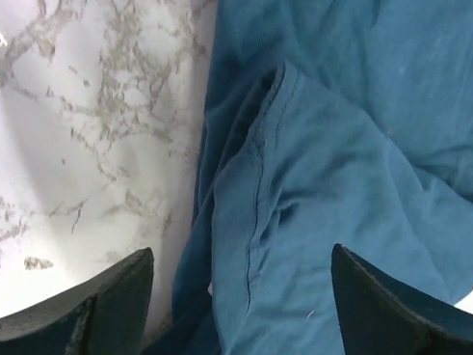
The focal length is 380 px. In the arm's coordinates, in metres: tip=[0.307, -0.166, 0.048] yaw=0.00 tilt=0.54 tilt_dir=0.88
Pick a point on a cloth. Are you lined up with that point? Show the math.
Cloth: pixel (378, 104)
Spot straight below the gripper: (233, 245)
Error right in the image ≈ 0.076 m
Error up in the image ≈ 0.049 m
Image right, in the arm's axes = (cos(yaw), sin(yaw)) = (cos(0.00), sin(0.00)) = (1.000, 0.000)
Image up, in the arm's axes = (-sin(yaw), cos(yaw)) = (0.000, 1.000)
Move = error right × image right + error up × image up = 0.076 × (1.000, 0.000) + 0.049 × (0.000, 1.000) = (0.076, 0.049) m
Target = tip + move = (0.307, -0.166) + (0.076, 0.049) = (0.383, -0.117) m
Length of the move = √(0.076² + 0.049²) = 0.090 m
Lined up (within 0.02 m)? 0.090 ≥ 0.02, so no
